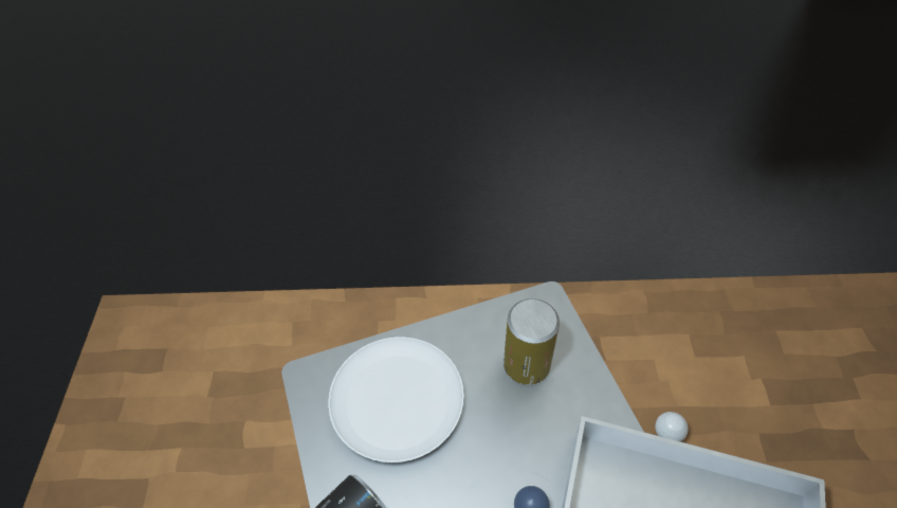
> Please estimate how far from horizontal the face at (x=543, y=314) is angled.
0°
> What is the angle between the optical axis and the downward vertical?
38°
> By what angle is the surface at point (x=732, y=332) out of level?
0°
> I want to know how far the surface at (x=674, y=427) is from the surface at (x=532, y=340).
8 inches
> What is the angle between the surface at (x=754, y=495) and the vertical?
90°
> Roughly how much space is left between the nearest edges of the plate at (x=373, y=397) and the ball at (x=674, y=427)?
10 inches
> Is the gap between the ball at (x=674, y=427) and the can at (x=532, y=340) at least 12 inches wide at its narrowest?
nope
